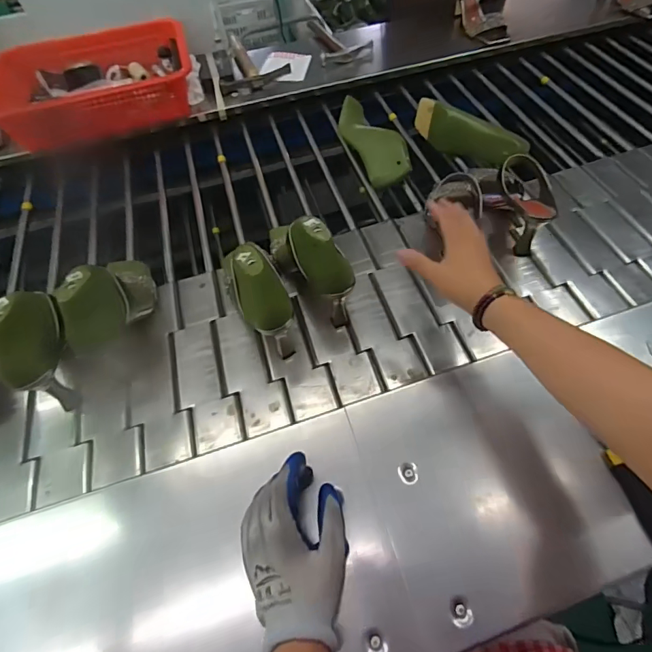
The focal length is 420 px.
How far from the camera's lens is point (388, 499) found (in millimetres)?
505

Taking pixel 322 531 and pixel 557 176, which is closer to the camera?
pixel 322 531

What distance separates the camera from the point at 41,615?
457 millimetres

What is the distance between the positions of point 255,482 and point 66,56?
1.036m

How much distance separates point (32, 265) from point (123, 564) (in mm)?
558

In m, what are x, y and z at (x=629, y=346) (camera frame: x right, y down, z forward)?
(0.399, 0.024, 0.554)

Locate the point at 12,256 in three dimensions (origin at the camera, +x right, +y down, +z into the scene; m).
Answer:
(-0.576, -0.132, 0.784)

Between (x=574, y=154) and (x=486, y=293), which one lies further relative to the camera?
(x=574, y=154)

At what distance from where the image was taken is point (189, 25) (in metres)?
1.004

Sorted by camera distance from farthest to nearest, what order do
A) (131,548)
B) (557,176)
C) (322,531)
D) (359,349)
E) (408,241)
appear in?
(557,176) > (408,241) > (359,349) > (131,548) > (322,531)

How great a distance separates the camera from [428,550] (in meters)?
0.495

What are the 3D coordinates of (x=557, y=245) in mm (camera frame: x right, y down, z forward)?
(388, -137, 688)

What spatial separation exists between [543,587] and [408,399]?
237 millimetres

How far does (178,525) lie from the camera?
492 mm

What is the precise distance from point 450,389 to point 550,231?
14.83 inches

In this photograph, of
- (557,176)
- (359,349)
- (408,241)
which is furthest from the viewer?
(557,176)

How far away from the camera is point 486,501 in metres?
0.512

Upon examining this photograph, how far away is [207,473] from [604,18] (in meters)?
1.574

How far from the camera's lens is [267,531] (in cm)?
41.3

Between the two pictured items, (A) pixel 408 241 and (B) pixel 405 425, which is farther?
(A) pixel 408 241

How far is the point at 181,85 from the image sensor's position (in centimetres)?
84.9

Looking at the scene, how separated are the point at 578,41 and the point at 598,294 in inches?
33.60

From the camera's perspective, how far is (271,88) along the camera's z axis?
36.28 inches
